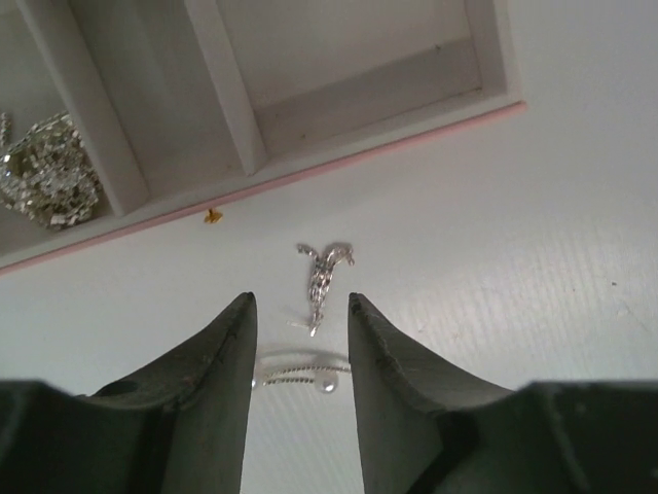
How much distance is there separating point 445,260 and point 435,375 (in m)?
0.110

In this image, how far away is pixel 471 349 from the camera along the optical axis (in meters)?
0.200

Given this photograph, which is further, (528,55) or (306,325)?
(306,325)

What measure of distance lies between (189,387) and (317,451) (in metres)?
0.174

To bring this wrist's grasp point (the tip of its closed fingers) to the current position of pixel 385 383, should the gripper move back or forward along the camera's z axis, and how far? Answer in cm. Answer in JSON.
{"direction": "back", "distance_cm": 7.2}

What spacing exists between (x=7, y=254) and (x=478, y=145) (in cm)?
18.1

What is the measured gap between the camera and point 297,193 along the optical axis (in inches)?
6.91

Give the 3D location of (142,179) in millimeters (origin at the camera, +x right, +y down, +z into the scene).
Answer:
(-72, -26, 167)

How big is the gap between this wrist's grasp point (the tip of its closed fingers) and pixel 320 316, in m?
0.048

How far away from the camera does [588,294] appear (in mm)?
190

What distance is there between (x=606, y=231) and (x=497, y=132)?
6.1 cm

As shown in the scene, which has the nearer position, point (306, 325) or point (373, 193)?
point (373, 193)

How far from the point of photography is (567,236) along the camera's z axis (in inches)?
7.10

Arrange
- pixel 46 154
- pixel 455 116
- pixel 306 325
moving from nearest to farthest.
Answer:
pixel 455 116 → pixel 46 154 → pixel 306 325

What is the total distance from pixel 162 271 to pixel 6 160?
7.1 cm

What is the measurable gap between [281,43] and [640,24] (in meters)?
0.121

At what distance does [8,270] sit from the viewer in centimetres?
15.9

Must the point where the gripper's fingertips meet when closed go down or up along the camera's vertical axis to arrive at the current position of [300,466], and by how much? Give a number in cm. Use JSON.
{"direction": "down", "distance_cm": 9.6}

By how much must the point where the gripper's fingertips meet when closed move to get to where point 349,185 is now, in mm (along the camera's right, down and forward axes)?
(17, -42, 25)

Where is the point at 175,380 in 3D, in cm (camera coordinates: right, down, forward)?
(-2.7, 2.3, 7.6)

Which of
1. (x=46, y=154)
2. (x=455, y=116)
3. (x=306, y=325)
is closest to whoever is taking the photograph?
(x=455, y=116)

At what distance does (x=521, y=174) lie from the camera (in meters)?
0.172

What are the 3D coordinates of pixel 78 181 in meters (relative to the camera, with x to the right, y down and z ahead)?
(-0.093, -0.024, 0.159)

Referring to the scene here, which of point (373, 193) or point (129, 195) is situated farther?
point (373, 193)

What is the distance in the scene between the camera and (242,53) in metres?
0.153

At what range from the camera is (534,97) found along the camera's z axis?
162 mm

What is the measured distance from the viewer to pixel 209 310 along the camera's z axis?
19.5cm
